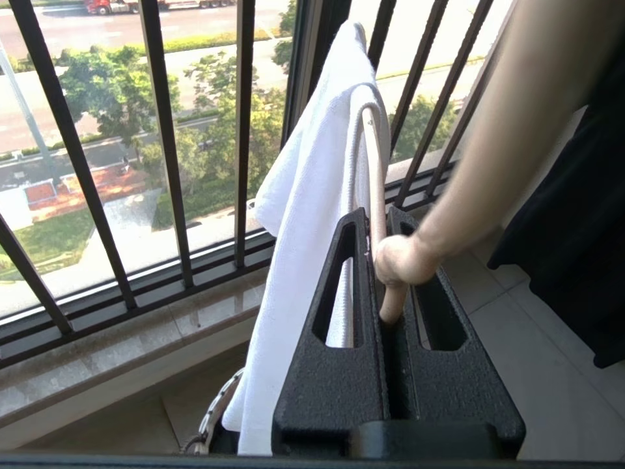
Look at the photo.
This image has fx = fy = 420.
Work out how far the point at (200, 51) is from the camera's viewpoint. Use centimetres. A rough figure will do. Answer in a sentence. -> The point at (200, 51) appears at a camera distance of 56 cm.
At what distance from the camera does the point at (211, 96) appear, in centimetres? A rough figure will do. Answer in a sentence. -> The photo places the point at (211, 96) at a depth of 62 cm.
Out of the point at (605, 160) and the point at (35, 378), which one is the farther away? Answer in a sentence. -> Comparing the point at (605, 160) with the point at (35, 378), the object at greater depth is the point at (35, 378).
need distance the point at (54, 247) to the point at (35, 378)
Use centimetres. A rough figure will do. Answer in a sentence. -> A straight line from the point at (54, 247) to the point at (35, 378) would be 25 cm long.
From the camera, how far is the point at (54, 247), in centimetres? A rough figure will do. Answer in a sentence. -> The point at (54, 247) appears at a camera distance of 67 cm.
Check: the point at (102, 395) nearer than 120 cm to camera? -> yes
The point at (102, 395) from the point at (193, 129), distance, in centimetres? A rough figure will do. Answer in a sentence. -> The 3D distance between the point at (102, 395) and the point at (193, 129) comes to 57 cm.
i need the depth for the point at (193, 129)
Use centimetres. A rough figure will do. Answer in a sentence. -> The depth at the point at (193, 129) is 64 cm.
